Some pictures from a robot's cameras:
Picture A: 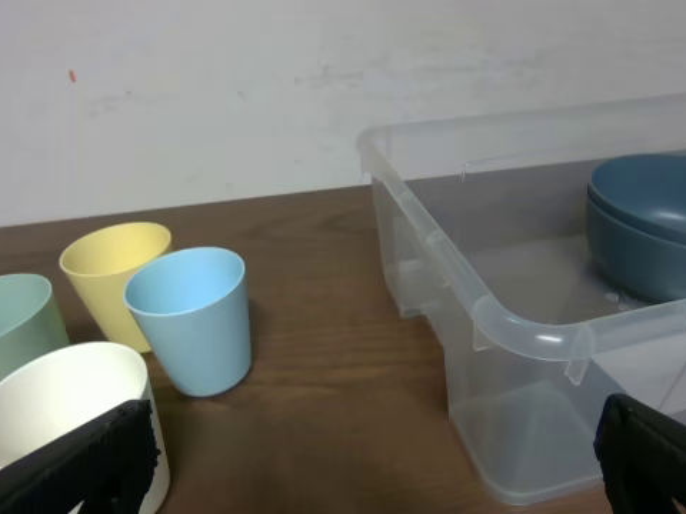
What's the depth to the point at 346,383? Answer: 32.9 centimetres
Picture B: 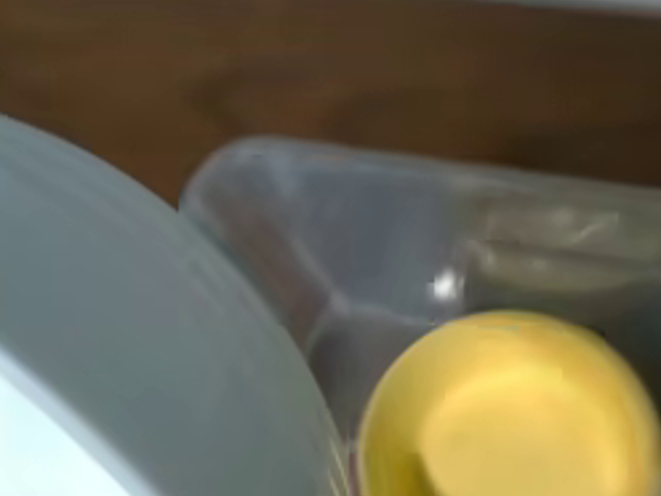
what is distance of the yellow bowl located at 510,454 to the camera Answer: 35.3 centimetres
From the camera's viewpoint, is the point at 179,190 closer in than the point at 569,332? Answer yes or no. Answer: No
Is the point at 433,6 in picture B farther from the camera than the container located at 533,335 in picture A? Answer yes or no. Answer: Yes
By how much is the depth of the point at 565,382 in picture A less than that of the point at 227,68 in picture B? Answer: 35.5 centimetres
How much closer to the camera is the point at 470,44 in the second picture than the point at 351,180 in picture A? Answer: 11.9 centimetres
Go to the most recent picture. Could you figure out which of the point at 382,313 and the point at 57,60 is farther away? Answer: The point at 57,60
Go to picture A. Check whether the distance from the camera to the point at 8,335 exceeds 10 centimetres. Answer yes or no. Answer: Yes
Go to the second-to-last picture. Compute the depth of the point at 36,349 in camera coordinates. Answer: 29.2 centimetres
